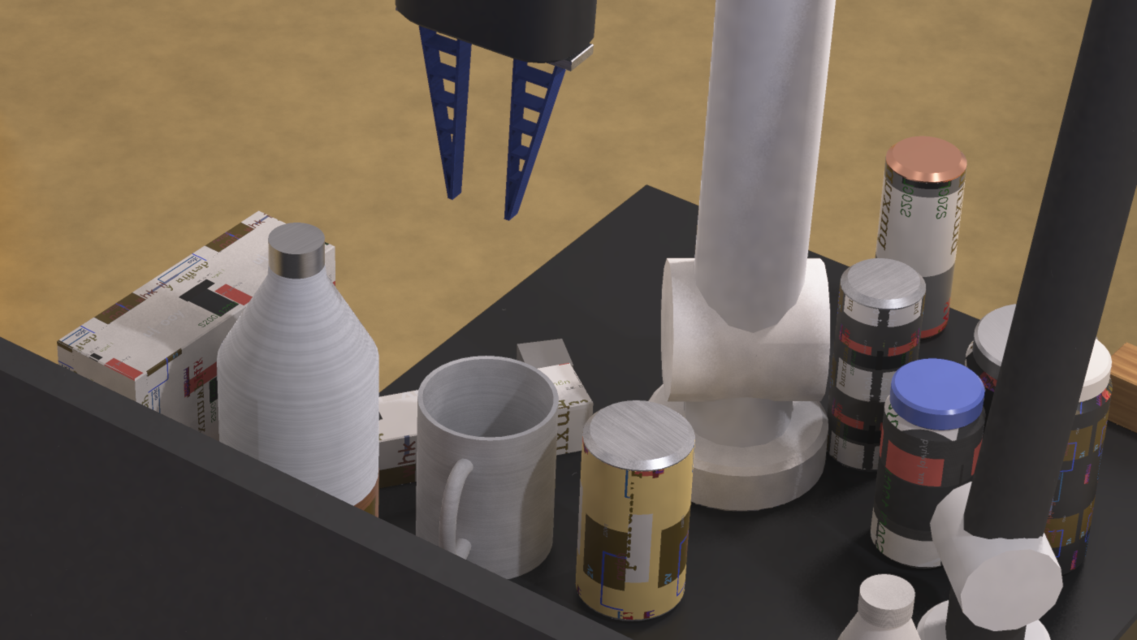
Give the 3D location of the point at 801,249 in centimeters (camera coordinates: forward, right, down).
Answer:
(205.3, 14.0, -4.2)

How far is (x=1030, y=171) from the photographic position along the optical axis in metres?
3.59

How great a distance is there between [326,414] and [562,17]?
0.972ft

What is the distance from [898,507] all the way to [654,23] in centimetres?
180.4

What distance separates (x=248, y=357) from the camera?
1.83m

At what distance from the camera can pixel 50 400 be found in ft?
5.30

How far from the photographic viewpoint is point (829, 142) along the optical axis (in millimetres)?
3623

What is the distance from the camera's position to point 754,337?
81.75 inches

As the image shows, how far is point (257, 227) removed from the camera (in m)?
1.97

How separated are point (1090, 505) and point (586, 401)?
32.4cm

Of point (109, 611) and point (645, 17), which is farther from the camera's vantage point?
point (645, 17)

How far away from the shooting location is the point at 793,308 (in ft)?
6.82

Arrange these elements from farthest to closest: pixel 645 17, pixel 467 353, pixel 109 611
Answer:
pixel 645 17
pixel 467 353
pixel 109 611

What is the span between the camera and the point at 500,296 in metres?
3.37

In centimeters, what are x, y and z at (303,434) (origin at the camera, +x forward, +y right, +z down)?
(183.3, -14.2, 6.2)

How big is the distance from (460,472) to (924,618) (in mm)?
286

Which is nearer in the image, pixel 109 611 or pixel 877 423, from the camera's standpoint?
pixel 109 611
